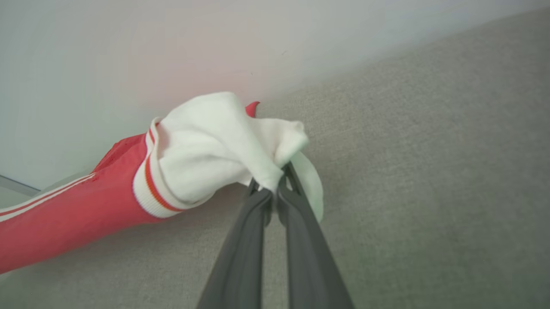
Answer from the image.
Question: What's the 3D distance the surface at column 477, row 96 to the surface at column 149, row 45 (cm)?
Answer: Approx. 42.9 cm

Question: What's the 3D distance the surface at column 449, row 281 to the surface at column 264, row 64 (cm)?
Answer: Approx. 36.8 cm

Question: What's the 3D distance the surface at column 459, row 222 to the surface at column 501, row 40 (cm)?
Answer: Approx. 19.2 cm

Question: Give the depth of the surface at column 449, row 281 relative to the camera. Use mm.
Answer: Approx. 103 mm

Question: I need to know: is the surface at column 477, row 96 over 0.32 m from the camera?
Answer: No

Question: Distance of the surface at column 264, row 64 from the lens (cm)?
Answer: Approx. 37.3 cm

